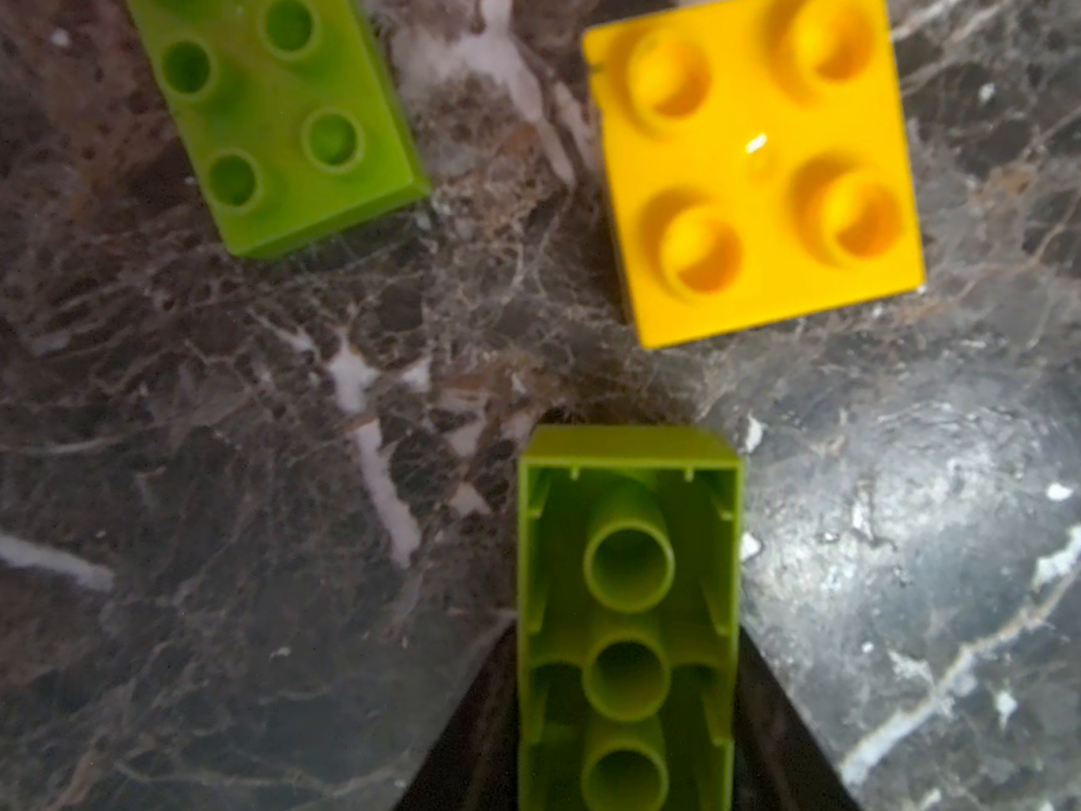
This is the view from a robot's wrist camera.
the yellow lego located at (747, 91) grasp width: 3 cm
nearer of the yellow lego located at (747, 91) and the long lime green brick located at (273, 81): the yellow lego
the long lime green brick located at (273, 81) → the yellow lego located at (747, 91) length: 7 cm
